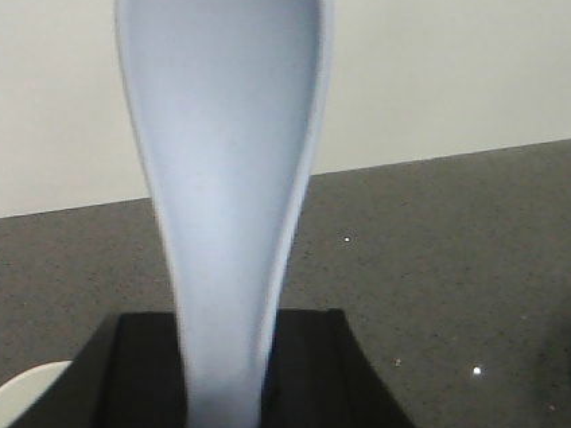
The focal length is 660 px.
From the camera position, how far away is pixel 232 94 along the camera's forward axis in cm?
10.4

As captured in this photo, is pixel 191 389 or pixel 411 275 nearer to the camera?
pixel 191 389

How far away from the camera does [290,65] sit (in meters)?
0.104

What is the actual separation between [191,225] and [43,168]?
1.960 feet

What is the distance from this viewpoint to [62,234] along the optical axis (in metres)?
0.646

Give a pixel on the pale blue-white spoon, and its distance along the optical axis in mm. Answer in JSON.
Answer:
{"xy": [224, 84], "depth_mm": 104}

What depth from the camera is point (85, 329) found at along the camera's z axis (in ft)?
1.789

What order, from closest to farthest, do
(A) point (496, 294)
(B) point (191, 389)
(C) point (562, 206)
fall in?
(B) point (191, 389)
(A) point (496, 294)
(C) point (562, 206)

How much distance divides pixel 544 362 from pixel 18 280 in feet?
1.467

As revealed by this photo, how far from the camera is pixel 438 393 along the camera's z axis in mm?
514

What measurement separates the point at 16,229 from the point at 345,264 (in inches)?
12.86

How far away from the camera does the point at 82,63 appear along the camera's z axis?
602 millimetres

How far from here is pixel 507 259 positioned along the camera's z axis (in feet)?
2.119

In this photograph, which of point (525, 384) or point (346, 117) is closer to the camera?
point (525, 384)

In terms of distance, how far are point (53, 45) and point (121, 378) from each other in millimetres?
556

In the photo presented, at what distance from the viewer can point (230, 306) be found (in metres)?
0.097

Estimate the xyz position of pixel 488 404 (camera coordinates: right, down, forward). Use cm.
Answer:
(14.6, 13.8, 50.7)

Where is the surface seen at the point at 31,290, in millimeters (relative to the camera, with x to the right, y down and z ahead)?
(-227, 69, 581)
